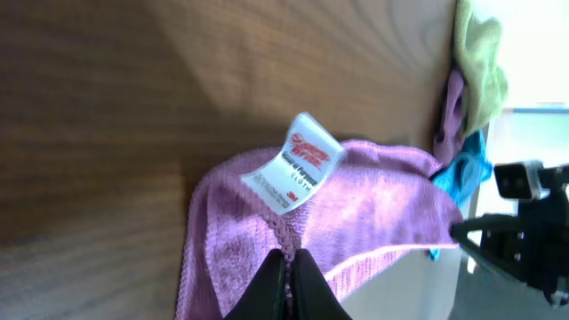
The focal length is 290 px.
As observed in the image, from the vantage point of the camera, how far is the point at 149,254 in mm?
108

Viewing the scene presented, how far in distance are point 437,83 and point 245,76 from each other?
36.5cm

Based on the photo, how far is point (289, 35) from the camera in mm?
152

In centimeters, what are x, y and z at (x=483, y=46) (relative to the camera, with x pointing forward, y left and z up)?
(43.6, -29.9, 17.3)

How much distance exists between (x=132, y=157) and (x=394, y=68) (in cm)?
24.7

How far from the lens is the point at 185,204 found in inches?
4.63

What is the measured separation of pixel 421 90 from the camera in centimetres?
35.0

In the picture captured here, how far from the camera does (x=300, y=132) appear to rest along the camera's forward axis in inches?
4.44

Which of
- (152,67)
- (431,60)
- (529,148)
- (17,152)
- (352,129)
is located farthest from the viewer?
(529,148)

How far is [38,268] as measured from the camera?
83mm

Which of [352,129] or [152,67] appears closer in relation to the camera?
[152,67]

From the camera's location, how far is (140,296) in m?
0.108

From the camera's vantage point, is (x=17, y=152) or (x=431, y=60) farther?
(x=431, y=60)

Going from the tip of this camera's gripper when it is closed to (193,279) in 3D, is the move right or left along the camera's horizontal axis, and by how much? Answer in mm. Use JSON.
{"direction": "left", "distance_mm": 39}

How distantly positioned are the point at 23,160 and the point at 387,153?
9.90 inches

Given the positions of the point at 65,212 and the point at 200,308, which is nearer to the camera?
the point at 65,212

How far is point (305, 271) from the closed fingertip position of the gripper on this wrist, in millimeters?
22

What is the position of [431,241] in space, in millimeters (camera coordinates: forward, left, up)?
(280, -141, -79)

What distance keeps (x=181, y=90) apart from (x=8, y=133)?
5.2cm

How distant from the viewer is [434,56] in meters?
0.370

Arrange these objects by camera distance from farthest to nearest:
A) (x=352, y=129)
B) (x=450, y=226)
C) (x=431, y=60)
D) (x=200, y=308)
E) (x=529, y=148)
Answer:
(x=529, y=148)
(x=431, y=60)
(x=450, y=226)
(x=352, y=129)
(x=200, y=308)

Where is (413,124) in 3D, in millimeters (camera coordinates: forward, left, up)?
(343, -151, 43)

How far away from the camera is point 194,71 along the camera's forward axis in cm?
11.2

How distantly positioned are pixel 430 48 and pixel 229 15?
1.044 feet

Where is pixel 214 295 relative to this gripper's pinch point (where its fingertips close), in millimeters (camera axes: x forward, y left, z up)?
(32, 31, -26)

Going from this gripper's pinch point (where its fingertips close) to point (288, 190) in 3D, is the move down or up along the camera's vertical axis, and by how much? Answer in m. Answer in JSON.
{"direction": "up", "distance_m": 0.022}
